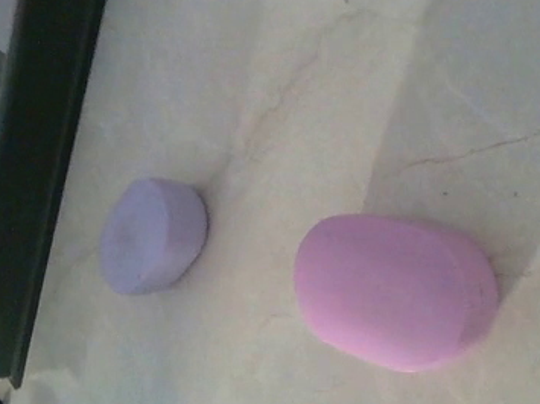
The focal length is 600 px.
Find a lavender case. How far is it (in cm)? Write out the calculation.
Pixel: (151, 237)
Endpoints: (153, 178), (153, 290)
Size in pixels = 290 - 178 = 112 px
Physical size ≈ 5.0 cm
Depth = focal length · physical size / size in pixels = 600 · 5.0 / 112 = 26.8 cm
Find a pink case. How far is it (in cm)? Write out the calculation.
Pixel: (394, 290)
Endpoints: (293, 281), (497, 306)
Size in pixels = √((497 - 293)² + (306 - 281)²) = 206 px
Physical size ≈ 6.0 cm
Depth = focal length · physical size / size in pixels = 600 · 6.0 / 206 = 17.5 cm
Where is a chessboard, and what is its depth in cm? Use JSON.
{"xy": [12, 114], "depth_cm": 32.6}
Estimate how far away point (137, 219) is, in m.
0.25
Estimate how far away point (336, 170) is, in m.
0.21
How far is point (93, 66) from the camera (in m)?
0.34
